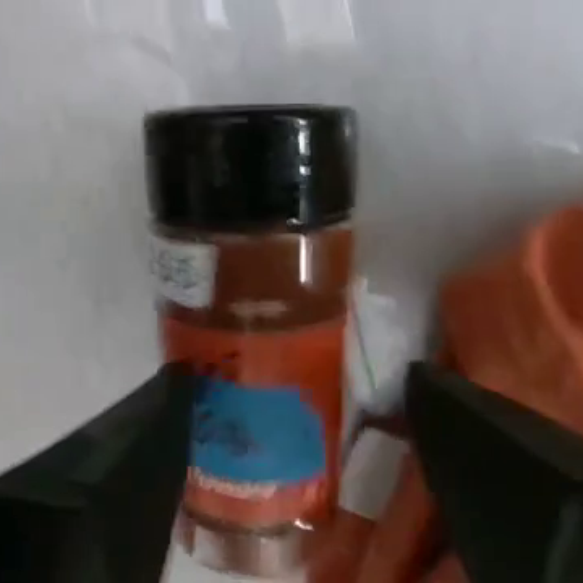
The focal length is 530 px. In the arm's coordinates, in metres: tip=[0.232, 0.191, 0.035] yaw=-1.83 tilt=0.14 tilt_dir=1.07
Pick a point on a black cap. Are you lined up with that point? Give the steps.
Black cap: at (250, 162)
Spot straight below the gripper: (309, 381)
Gap right in the image ≈ -0.012 m
Gap up in the image ≈ 0.044 m
Image right, in the arm's axes = (cos(yaw), sin(yaw)) = (cos(-1.83), sin(-1.83)) = (-0.256, -0.967)
Image up, in the arm's axes = (-sin(yaw), cos(yaw)) = (0.967, -0.256)
Move = gap right × image right + gap up × image up = -0.012 × (-0.256, -0.967) + 0.044 × (0.967, -0.256) = (0.046, 0.000) m
Goal = tip + move = (0.232, 0.191) + (0.046, 0.000) = (0.278, 0.191) m
Length of the move = √(0.046² + 0.000²) = 0.046 m
Lined up (within 0.02 m)? 0.046 ≥ 0.02, so no
